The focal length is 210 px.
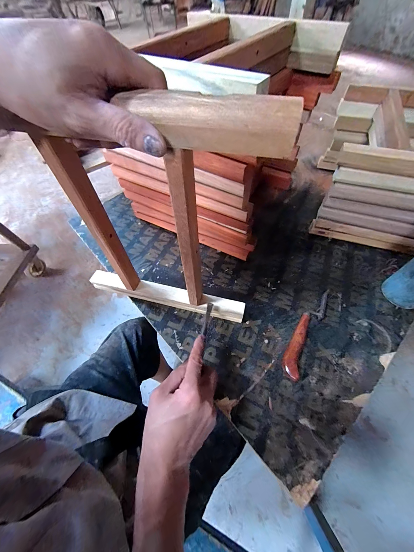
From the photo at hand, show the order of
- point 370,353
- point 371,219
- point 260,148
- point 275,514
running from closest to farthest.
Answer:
point 260,148 → point 370,353 → point 371,219 → point 275,514

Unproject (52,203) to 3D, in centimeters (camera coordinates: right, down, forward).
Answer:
(-126.5, -59.2, 170.3)

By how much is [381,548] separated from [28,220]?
253.6cm

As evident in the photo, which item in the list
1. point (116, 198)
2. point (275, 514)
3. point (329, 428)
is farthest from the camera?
point (275, 514)

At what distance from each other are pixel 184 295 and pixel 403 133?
20.96 inches

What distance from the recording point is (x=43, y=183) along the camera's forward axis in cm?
181.3

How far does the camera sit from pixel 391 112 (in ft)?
1.351

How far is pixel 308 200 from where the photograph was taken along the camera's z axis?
23.28 inches

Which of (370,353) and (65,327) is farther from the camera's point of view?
(65,327)

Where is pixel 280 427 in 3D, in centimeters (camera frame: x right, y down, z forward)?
(11.4, 23.3, 31.9)

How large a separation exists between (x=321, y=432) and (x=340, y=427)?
30 mm

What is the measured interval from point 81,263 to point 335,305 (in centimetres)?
147.3

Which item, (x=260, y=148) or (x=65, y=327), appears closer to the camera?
(x=260, y=148)

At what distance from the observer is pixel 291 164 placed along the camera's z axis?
0.559 meters

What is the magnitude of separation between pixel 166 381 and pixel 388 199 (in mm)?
491

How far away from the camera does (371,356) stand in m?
0.366

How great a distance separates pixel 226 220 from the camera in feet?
1.339

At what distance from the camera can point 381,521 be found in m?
0.711

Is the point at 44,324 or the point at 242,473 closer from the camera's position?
the point at 242,473

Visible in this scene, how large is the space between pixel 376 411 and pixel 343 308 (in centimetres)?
83.2

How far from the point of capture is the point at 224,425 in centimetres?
47.6

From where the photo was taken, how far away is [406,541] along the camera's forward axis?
68.3 cm

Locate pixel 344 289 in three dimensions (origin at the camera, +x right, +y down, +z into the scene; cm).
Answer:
(29.2, 2.8, 44.0)
